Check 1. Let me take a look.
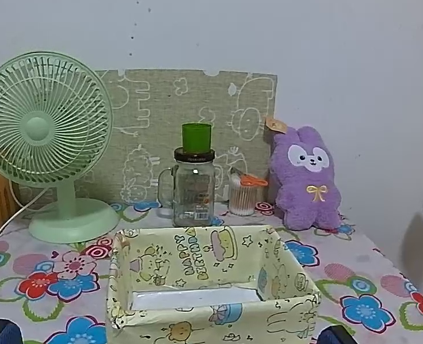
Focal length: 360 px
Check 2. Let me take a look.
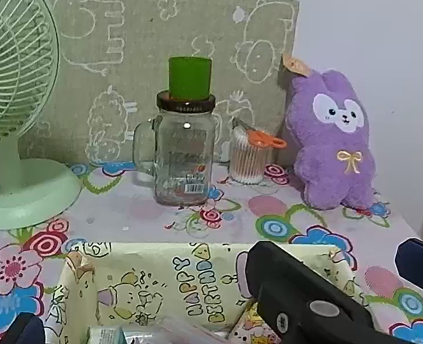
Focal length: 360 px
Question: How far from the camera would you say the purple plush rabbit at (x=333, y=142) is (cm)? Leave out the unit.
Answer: 48.3

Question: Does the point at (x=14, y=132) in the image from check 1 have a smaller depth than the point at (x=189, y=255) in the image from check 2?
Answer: No

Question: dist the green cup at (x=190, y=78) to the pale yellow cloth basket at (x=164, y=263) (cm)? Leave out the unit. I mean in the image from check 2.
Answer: 24.2

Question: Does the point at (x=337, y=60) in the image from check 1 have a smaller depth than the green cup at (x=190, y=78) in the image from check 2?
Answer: No

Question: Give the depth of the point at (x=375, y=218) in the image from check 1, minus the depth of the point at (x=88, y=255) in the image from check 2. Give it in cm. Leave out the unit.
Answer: 64.3

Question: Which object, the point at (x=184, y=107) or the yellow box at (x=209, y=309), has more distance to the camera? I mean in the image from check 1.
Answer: point at (x=184, y=107)

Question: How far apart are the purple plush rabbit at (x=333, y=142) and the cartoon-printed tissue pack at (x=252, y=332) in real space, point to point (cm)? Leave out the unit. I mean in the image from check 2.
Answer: 33.2

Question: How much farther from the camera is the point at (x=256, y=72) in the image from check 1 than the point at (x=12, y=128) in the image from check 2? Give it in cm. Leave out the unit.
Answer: 39.2

